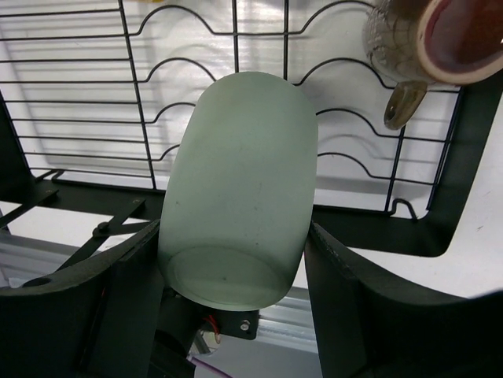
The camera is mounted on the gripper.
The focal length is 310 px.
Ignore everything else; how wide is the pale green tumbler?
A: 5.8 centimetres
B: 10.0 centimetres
A
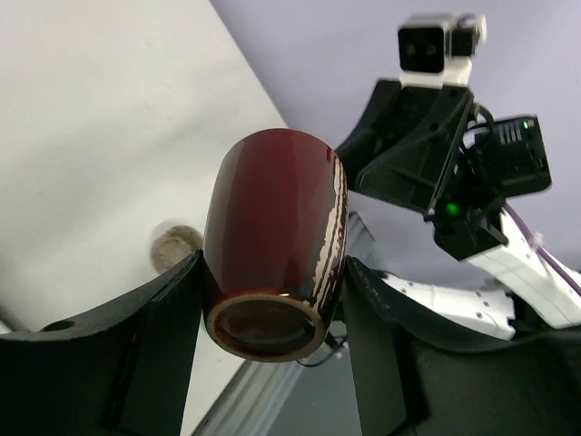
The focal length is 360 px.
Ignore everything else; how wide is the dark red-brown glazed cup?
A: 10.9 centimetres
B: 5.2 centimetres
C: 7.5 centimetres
B
